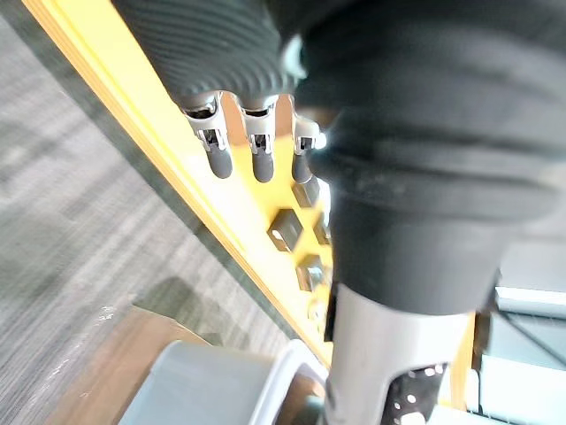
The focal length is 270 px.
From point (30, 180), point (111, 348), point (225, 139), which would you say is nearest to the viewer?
point (225, 139)

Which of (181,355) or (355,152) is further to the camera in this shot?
(181,355)

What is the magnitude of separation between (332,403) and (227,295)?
3.254 ft

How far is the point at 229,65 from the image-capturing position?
7.7 cm

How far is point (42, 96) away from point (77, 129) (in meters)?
0.080

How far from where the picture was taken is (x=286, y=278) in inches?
36.35

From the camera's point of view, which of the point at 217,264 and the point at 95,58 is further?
the point at 217,264

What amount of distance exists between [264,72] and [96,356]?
0.784 meters

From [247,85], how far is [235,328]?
1097mm

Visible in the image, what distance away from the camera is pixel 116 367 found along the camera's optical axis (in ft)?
1.904

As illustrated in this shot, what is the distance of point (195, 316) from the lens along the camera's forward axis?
0.884 meters

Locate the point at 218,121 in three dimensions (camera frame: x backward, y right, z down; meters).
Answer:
(-0.143, -0.038, -0.053)

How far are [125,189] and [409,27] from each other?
772mm

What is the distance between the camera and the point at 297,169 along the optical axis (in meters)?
0.176

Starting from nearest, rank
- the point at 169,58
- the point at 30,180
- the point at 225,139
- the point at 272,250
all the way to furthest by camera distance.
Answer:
the point at 169,58
the point at 225,139
the point at 30,180
the point at 272,250

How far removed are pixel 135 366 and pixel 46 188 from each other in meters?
0.417

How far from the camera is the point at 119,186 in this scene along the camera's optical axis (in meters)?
0.665

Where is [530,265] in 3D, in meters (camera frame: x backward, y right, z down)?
(-1.381, 1.245, 0.230)

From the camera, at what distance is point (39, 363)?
0.555 meters

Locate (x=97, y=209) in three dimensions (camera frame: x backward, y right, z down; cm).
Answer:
(-62.9, -45.4, -2.7)

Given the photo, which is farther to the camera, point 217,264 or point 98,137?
point 217,264

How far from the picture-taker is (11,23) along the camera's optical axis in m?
0.482

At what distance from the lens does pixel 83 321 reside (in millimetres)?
619
